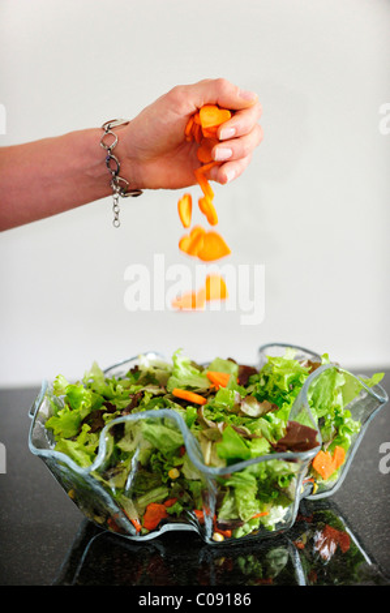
> What's the end-to-end length of the mixed salad near 215,431?
23.5 centimetres
